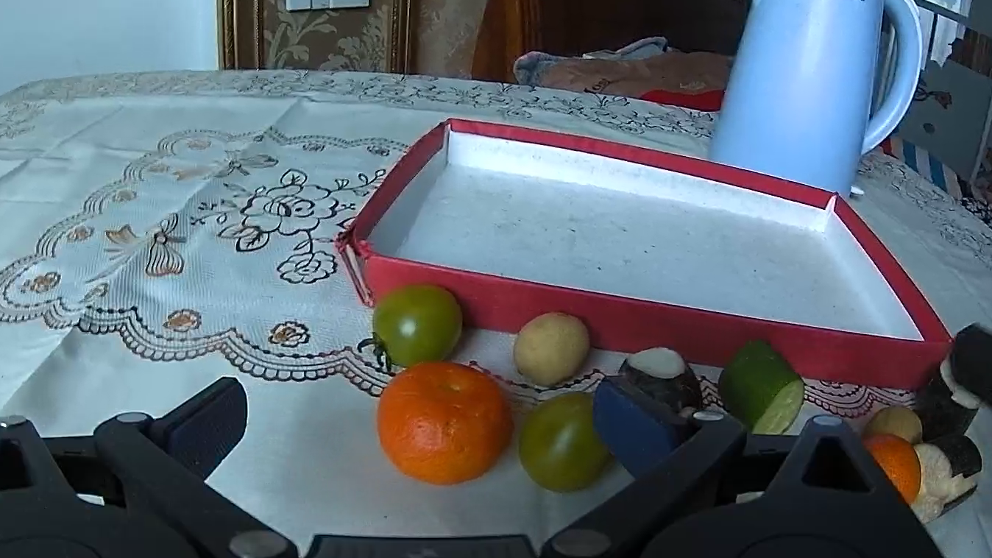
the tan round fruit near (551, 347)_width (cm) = 2.7
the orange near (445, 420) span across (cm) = 4.3
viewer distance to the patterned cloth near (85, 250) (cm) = 27.4
